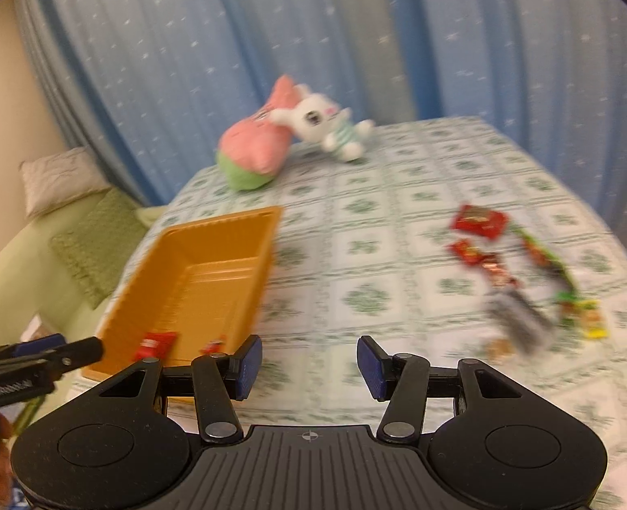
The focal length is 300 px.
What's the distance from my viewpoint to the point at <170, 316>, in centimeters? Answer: About 39.2 cm
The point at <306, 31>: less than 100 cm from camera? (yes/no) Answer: Yes
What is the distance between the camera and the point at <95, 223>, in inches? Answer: About 40.8 in
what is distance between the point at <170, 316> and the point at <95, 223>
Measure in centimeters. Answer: About 98.8 cm
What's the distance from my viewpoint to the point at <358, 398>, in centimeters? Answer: About 24.6 cm
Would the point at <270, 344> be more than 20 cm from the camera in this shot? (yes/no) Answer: Yes
